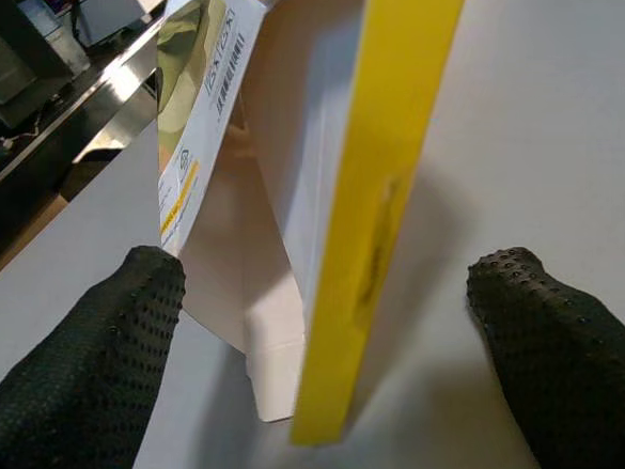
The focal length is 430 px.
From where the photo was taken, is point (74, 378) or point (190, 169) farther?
point (190, 169)

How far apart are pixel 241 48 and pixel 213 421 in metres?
0.093

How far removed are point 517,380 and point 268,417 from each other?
57 millimetres

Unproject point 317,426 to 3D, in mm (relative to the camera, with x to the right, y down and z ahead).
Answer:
(1, 36, 81)

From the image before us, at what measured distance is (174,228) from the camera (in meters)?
0.109

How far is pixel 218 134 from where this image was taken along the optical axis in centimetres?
9.5

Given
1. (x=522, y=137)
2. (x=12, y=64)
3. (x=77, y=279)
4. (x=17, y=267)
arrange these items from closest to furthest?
(x=522, y=137)
(x=77, y=279)
(x=17, y=267)
(x=12, y=64)

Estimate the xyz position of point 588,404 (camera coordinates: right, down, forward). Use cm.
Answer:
(4.1, 2.6, 6.5)

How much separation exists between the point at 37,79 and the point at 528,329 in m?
0.847

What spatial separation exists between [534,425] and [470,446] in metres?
0.015

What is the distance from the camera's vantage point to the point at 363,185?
0.207 feet

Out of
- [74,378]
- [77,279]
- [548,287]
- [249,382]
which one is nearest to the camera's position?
[74,378]

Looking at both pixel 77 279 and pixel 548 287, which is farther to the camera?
pixel 77 279

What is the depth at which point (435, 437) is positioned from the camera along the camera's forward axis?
0.089 metres

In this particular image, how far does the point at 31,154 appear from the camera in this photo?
65.1cm

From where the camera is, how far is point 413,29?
0.056 metres

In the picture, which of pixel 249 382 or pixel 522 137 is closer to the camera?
pixel 249 382

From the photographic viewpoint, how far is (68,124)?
71.2 centimetres

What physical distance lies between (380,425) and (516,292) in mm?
42

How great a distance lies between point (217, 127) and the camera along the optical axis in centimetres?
9.5

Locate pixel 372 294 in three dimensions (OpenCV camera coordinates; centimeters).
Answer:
(1.0, 1.0, 7.0)

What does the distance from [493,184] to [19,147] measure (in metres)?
0.724

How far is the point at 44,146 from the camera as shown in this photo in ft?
2.203
